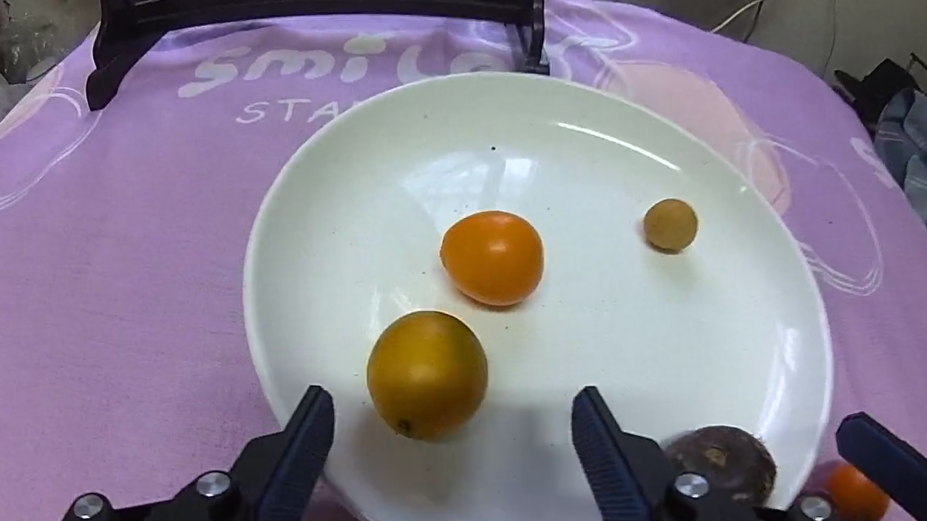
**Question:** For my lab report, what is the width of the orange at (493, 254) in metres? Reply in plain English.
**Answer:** About 0.04 meters.

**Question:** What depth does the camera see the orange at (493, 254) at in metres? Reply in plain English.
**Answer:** It's 0.17 meters away.

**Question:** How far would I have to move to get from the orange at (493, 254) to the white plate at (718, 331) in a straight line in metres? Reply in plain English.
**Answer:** Close to 0.12 meters.

